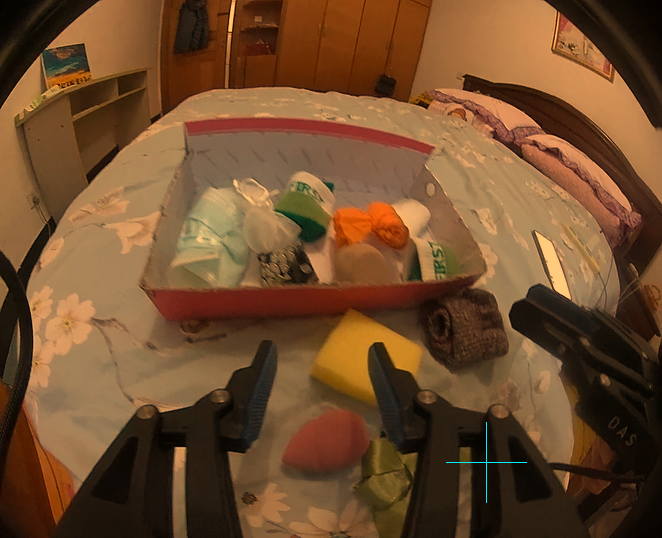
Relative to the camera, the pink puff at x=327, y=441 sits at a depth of 12.3 cm.
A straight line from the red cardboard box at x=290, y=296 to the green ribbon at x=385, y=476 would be 13.5 cm long.
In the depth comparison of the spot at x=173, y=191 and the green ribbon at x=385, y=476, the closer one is the green ribbon at x=385, y=476.
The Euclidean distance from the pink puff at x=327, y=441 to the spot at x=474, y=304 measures 16.3 cm.
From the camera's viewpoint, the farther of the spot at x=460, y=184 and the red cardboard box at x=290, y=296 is the spot at x=460, y=184.
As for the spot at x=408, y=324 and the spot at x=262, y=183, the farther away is the spot at x=262, y=183.
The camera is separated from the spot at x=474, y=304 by 19.2 cm.
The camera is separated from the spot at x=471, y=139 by 82.6 cm.
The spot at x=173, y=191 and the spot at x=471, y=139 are 114.4 cm apart.
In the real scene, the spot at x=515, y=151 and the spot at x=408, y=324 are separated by 128.1 cm, point to point.
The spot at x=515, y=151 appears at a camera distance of 84.0 cm.
